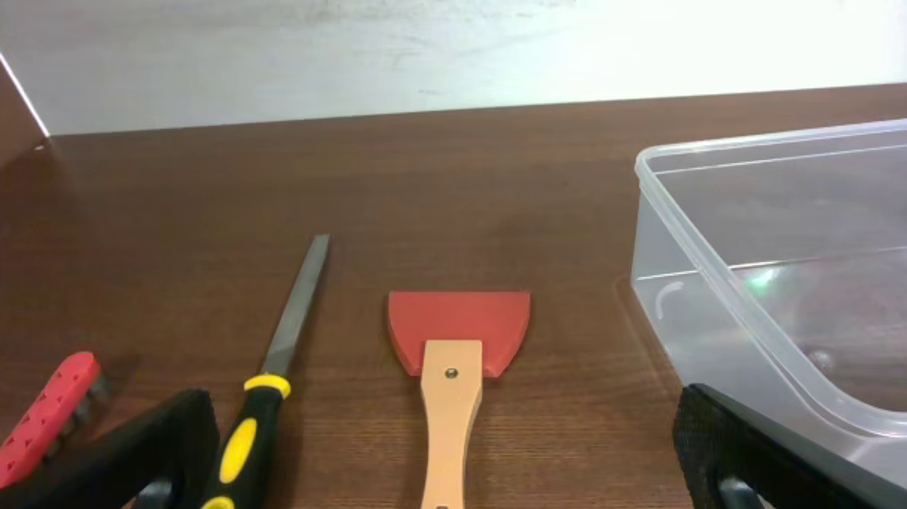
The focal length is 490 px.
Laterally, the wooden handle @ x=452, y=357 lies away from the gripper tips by 0.002 m right.
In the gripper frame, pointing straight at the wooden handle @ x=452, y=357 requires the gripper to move down.
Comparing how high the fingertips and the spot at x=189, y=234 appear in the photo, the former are lower.
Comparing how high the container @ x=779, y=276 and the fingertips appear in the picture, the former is higher.
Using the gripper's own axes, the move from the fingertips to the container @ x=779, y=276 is 0.229 m right, 0.097 m down and 0.219 m forward.
